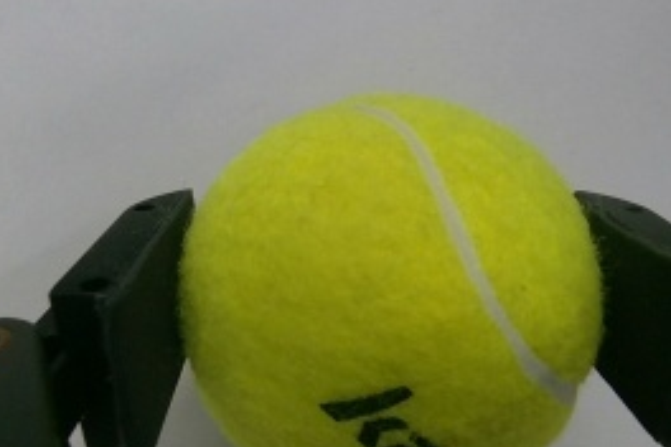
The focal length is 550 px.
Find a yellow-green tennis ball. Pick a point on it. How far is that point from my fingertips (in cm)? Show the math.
Where the fingertips would meet: at (370, 253), depth ≈ 10.8 cm
Yellow-green tennis ball: at (392, 273), depth ≈ 7.2 cm
Forward = object depth − fingertip depth = 7.2 − 10.8 = -3.6 cm
Right of the fingertips ≈ 0.1 cm
Down from the fingertips ≈ 0.4 cm
Distance = √(forward² + right² + down²) = √((-3.6)² + 0.1² + 0.4²) = 3.6 cm
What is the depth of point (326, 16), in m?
0.177
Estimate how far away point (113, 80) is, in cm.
15.7
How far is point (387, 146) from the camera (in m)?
0.079
